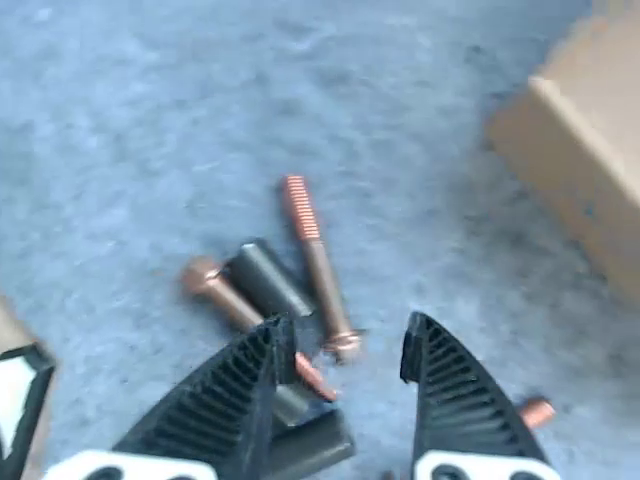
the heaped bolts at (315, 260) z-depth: 172 millimetres
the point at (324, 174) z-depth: 178 millimetres
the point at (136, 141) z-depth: 180 millimetres
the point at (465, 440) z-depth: 81 millimetres
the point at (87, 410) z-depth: 175 millimetres
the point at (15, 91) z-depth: 181 millimetres
